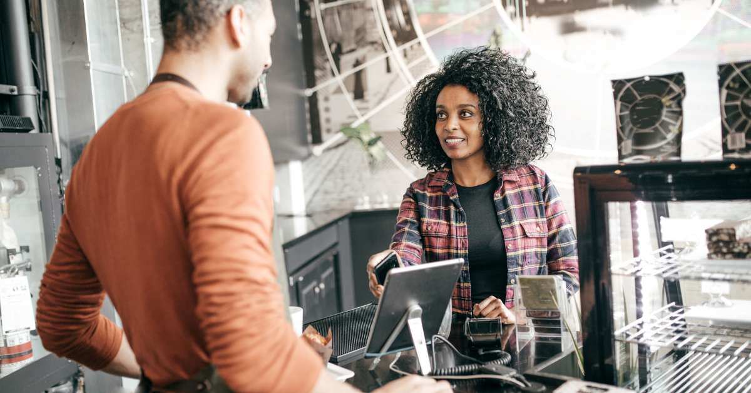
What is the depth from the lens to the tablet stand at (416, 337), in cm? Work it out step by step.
Opposite edges: (410, 305), (386, 353)
Physical span parallel to the image plane ≈ 11.1 cm
Span in the image = √((410 - 386)² + (353 - 305)²) = 54 px
Focal length ≈ 610 px
Depth = focal length · physical span / span in the image = 610 · 11.1 / 54 = 125.4 cm
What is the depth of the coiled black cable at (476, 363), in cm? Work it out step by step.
Opposite edges: (435, 343), (507, 352)
Physical span parallel to the image plane ≈ 15.4 cm
Span in the image = √((507 - 435)² + (352 - 343)²) = 73 px
Depth = focal length · physical span / span in the image = 610 · 15.4 / 73 = 128.7 cm
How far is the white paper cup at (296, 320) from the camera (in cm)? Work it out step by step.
Opposite edges: (297, 306), (297, 334)
Physical span parallel to the image plane ≈ 6.5 cm
Span in the image = 334 - 306 = 28 px
Depth = focal length · physical span / span in the image = 610 · 6.5 / 28 = 141.6 cm
